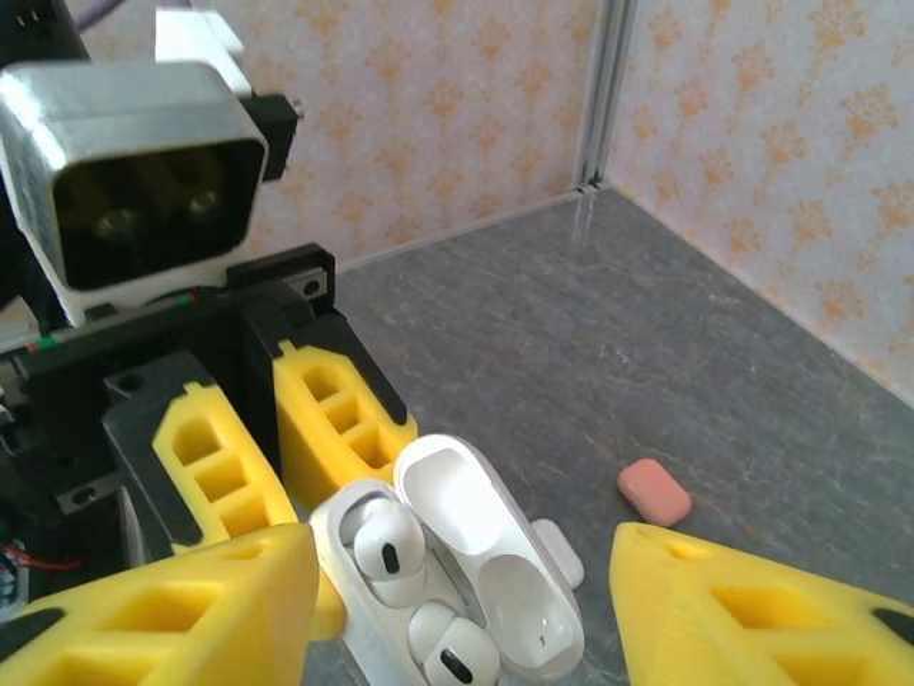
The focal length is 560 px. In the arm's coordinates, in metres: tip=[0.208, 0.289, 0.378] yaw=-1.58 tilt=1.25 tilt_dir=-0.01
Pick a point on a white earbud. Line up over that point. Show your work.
White earbud: at (452, 649)
Where the gripper would land: (465, 625)
Gap right in the picture ≈ -0.003 m
Gap up in the picture ≈ -0.005 m
Picture right, in the arm's axes = (cos(yaw), sin(yaw)) = (cos(-1.58), sin(-1.58)) = (-0.009, -1.000)
Picture up, in the arm's axes = (-sin(yaw), cos(yaw)) = (1.000, -0.009)
Move = gap right × picture right + gap up × picture up = -0.003 × (-0.009, -1.000) + (-0.005) × (1.000, -0.009) = (-0.005, 0.003) m
Target = tip + move = (0.208, 0.289) + (-0.005, 0.003) = (0.203, 0.292) m
Distance to move = √((-0.005)² + 0.003²) = 0.006 m
Lined up before the move (within 0.02 m)? 0.006 < 0.02, so yes
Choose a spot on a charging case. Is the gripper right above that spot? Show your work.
Charging case: at (496, 563)
Where the gripper would land: (465, 625)
Gap right in the picture ≈ 0.007 m
Gap up in the picture ≈ 0.011 m
Picture right, in the arm's axes = (cos(yaw), sin(yaw)) = (cos(-1.58), sin(-1.58)) = (-0.009, -1.000)
Picture up, in the arm's axes = (-sin(yaw), cos(yaw)) = (1.000, -0.009)
Move = gap right × picture right + gap up × picture up = 0.007 × (-0.009, -1.000) + 0.011 × (1.000, -0.009) = (0.011, -0.007) m
Target = tip + move = (0.208, 0.289) + (0.011, -0.007) = (0.219, 0.282) m
Distance to move = √(0.011² + (-0.007)²) = 0.013 m
Lined up (within 0.02 m)? 0.013 < 0.02, so yes
